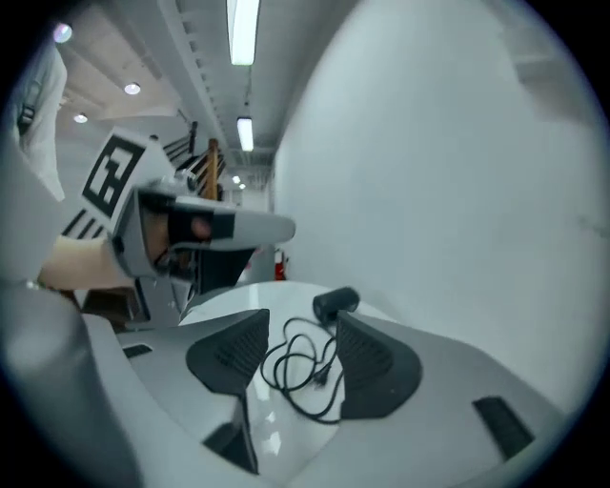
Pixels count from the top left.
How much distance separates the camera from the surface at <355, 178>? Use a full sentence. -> The surface at <355, 178> appears at a camera distance of 51 cm.
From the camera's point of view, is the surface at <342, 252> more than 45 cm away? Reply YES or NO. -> YES
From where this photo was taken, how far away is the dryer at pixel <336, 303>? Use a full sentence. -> The photo places the dryer at pixel <336, 303> at a depth of 32 cm.
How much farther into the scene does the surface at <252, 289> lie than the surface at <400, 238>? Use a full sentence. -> The surface at <252, 289> is farther from the camera than the surface at <400, 238> by 13 cm.
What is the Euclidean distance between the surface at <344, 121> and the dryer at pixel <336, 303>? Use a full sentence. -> Going straight from the surface at <344, 121> to the dryer at pixel <336, 303> covers 72 cm.
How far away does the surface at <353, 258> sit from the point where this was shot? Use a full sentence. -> Seen from the camera, the surface at <353, 258> lies at a depth of 55 cm.
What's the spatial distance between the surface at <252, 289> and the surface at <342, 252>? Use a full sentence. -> The distance of the surface at <252, 289> from the surface at <342, 252> is about 40 cm.
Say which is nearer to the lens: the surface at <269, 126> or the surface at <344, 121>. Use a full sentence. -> For the surface at <269, 126> versus the surface at <344, 121>, closer to the camera is the surface at <344, 121>.
